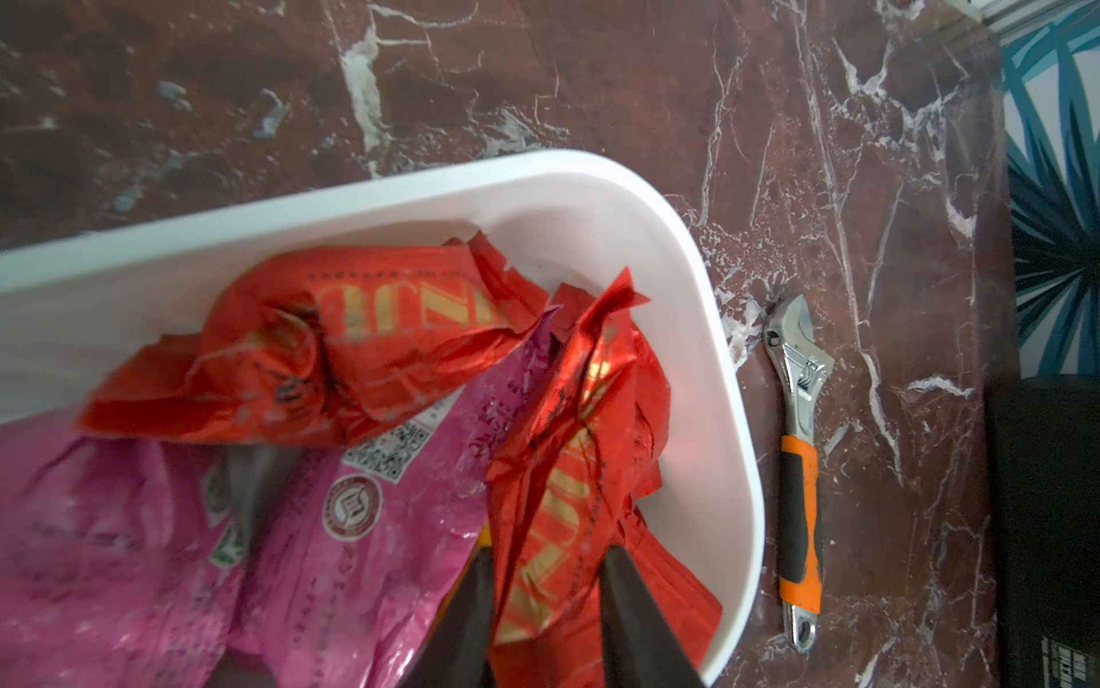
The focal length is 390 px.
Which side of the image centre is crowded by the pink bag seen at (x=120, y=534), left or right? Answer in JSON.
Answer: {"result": "left"}
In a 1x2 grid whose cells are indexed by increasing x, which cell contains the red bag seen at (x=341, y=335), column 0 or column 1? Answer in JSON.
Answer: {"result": "column 0"}
